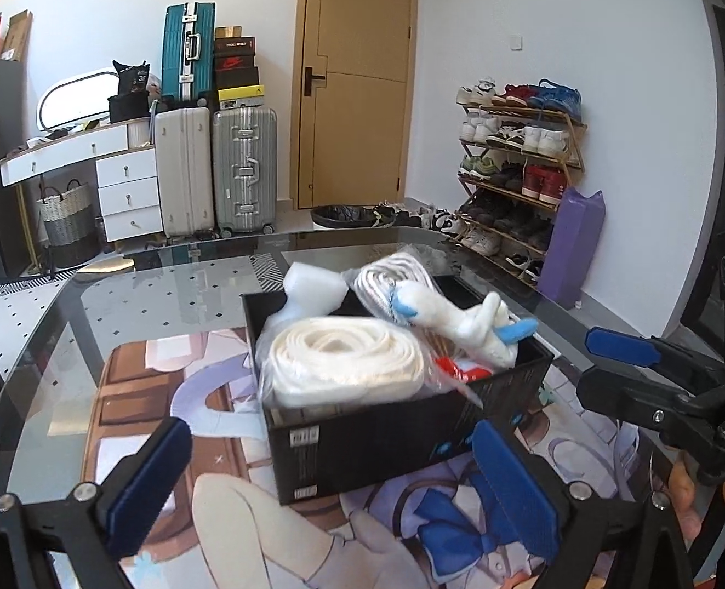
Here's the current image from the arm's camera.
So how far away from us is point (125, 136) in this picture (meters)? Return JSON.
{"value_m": 1.265}
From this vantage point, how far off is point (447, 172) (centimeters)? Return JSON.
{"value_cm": 221.3}
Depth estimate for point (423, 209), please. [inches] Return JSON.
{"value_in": 82.8}
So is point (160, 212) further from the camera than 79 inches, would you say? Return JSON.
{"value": false}
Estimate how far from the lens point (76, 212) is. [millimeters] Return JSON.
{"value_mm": 1313}
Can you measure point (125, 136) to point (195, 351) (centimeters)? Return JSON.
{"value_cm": 168.8}
